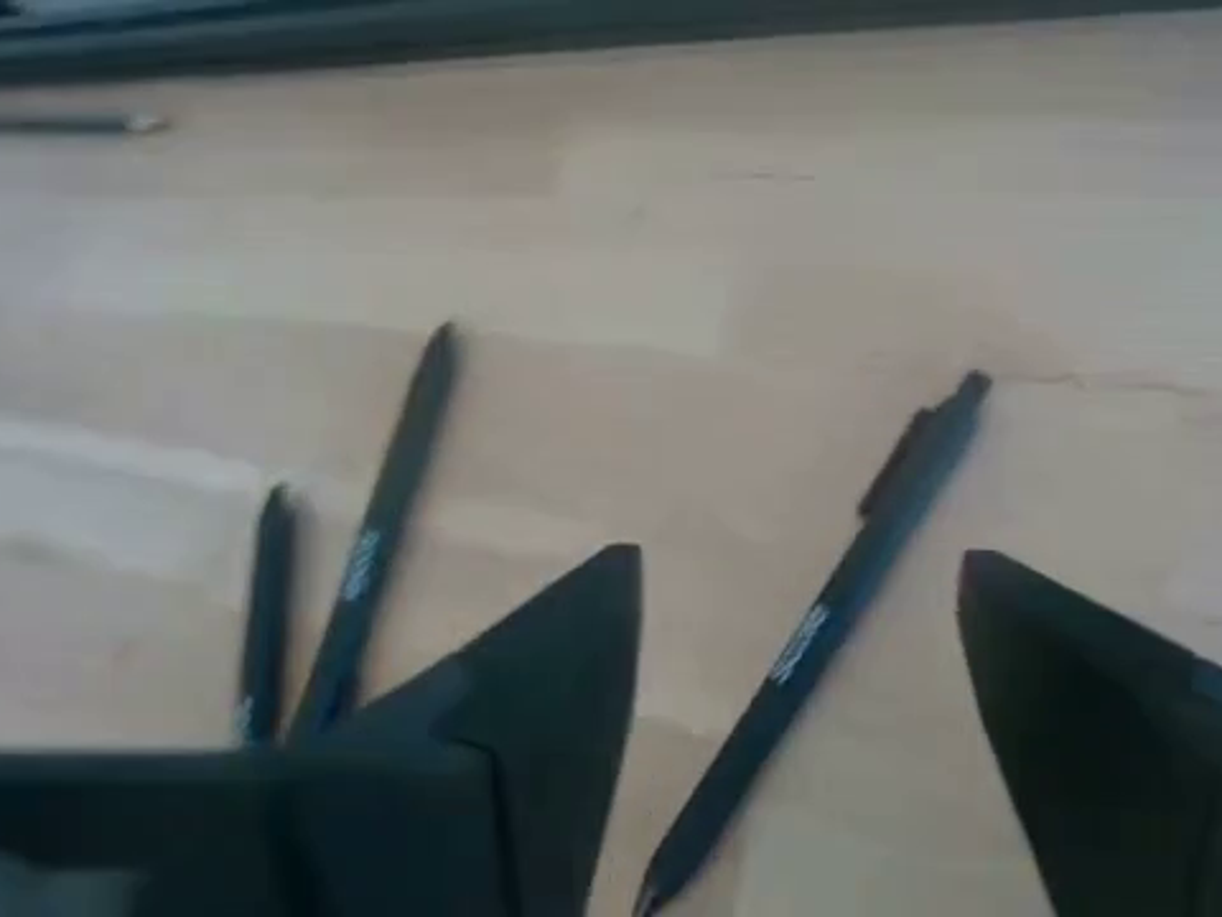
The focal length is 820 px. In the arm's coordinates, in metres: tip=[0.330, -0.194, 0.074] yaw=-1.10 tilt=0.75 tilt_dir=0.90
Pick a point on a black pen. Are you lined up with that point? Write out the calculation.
Black pen: at (815, 620)
Going straight down, the gripper lands at: (919, 648)
Gap right in the picture ≈ -0.023 m
Gap up in the picture ≈ 0.006 m
Picture right, in the arm's axes = (cos(yaw), sin(yaw)) = (cos(-1.10), sin(-1.10)) = (0.454, -0.891)
Picture up, in the arm's axes = (-sin(yaw), cos(yaw)) = (0.891, 0.454)
Move = gap right · picture right + gap up · picture up = -0.023 · (0.454, -0.891) + 0.006 · (0.891, 0.454) = (-0.005, 0.023) m
Goal = tip + move = (0.330, -0.194) + (-0.005, 0.023) = (0.325, -0.171) m
Distance to move = √((-0.005)² + 0.023²) = 0.024 m
Lined up (within 0.02 m)? 0.024 ≥ 0.02, so no
